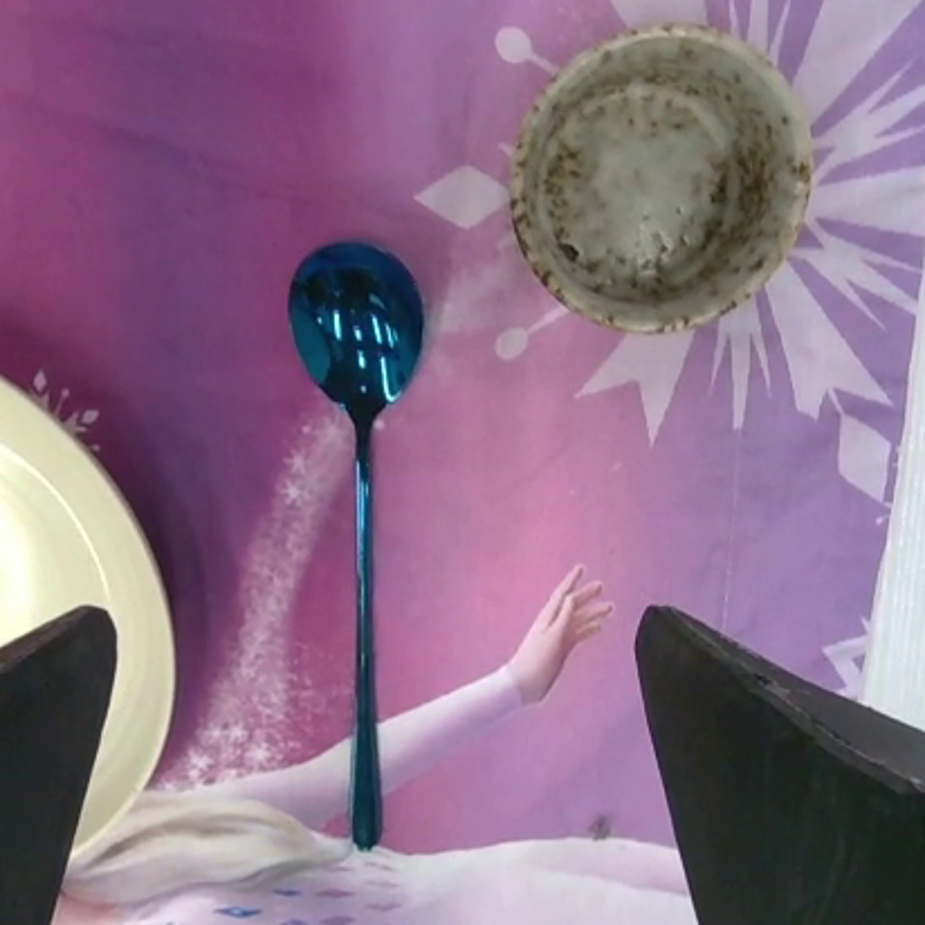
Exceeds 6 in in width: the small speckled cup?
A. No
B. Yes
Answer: A
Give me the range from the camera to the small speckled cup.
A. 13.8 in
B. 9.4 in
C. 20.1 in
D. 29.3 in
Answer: B
